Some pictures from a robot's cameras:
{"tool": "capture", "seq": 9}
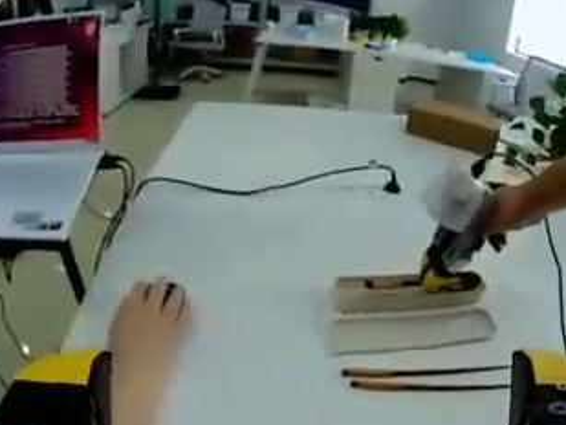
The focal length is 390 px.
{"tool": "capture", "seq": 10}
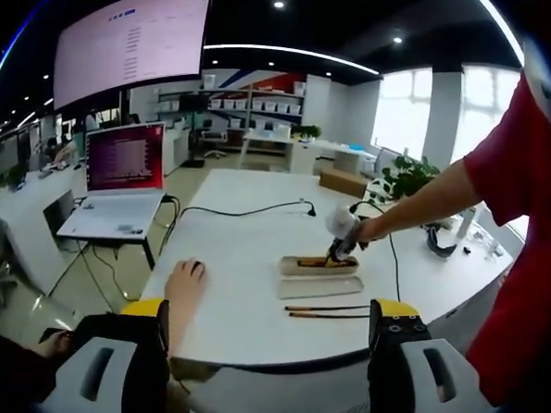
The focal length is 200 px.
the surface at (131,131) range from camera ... 508 millimetres
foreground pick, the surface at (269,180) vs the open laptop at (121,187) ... the open laptop at (121,187)
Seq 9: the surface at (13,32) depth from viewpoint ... 524 millimetres
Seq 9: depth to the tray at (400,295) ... 535 millimetres
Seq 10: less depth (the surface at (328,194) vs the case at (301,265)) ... the case at (301,265)
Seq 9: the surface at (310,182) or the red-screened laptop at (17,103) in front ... the red-screened laptop at (17,103)
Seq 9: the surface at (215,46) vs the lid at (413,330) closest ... the lid at (413,330)
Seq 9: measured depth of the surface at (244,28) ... 5223 millimetres
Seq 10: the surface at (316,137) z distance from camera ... 3557 millimetres
